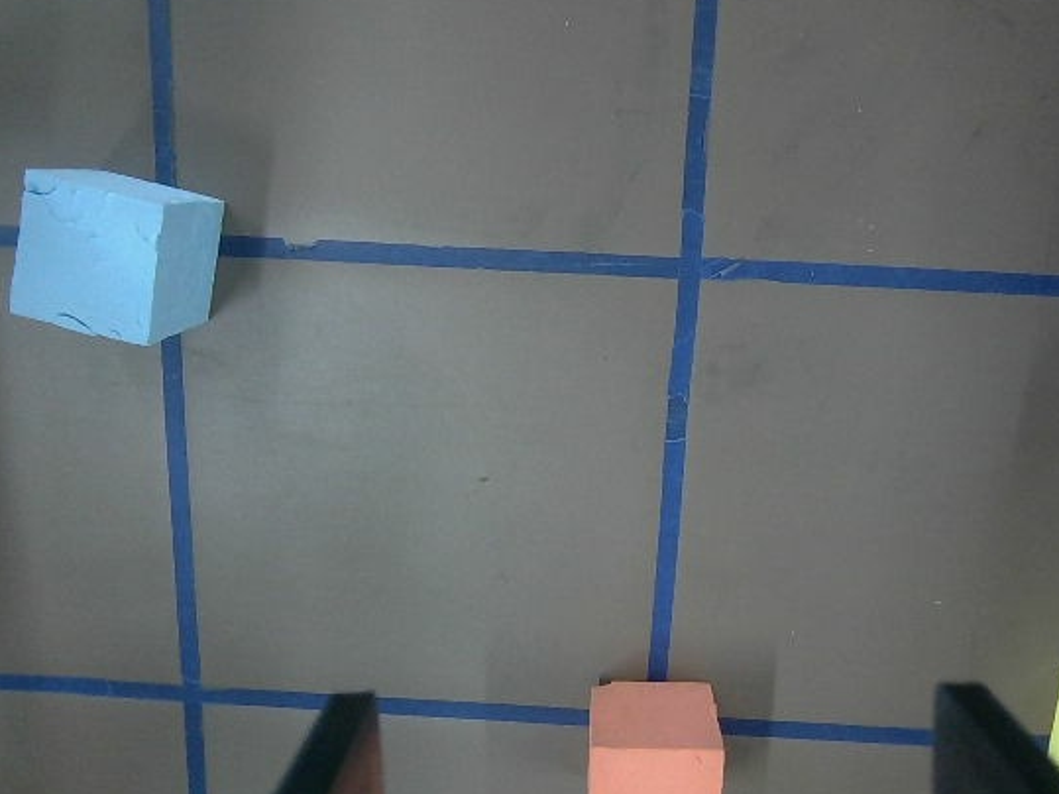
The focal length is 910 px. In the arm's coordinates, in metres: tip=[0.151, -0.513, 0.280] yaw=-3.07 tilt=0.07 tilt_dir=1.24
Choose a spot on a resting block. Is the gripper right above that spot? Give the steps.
Resting block: at (114, 256)
Spot straight below the gripper: (627, 405)
Gap right in the picture ≈ -0.210 m
Gap up in the picture ≈ 0.077 m
Picture right, in the arm's axes = (cos(yaw), sin(yaw)) = (cos(-3.07), sin(-3.07)) = (-0.997, -0.072)
Picture up, in the arm's axes = (-sin(yaw), cos(yaw)) = (0.072, -0.997)
Move = gap right × picture right + gap up × picture up = -0.210 × (-0.997, -0.072) + 0.077 × (0.072, -0.997) = (0.215, -0.062) m
Goal = tip + move = (0.151, -0.513) + (0.215, -0.062) = (0.366, -0.575) m
Length of the move = √(0.215² + (-0.062)²) = 0.224 m
Lined up (within 0.02 m)? 0.224 ≥ 0.02, so no
